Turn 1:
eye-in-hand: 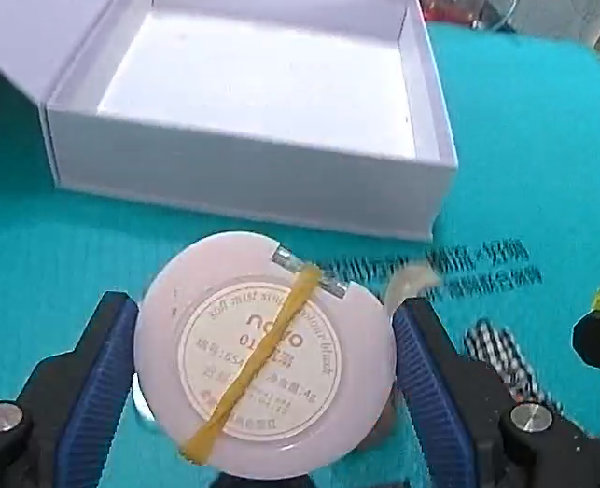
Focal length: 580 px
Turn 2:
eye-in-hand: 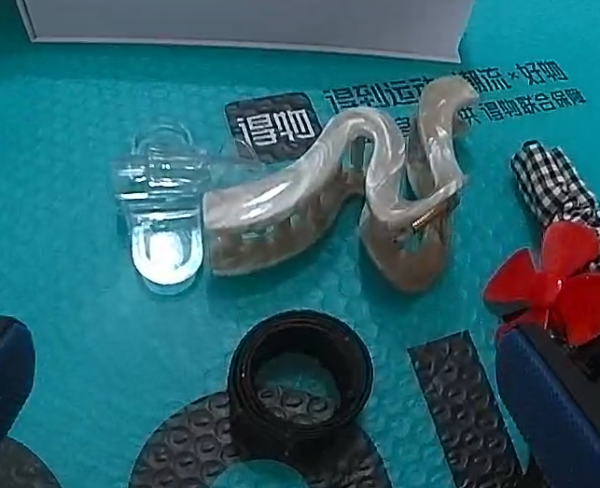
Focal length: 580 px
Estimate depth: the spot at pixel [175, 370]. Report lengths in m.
0.186

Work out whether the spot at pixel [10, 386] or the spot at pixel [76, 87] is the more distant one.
spot at pixel [76, 87]

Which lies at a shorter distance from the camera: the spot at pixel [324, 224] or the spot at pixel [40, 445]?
spot at pixel [40, 445]

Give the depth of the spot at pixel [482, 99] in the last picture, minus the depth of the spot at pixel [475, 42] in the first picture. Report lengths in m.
-0.227

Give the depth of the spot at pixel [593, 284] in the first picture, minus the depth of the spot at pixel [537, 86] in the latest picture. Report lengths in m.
0.052

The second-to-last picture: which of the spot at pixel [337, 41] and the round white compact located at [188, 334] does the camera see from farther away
spot at pixel [337, 41]

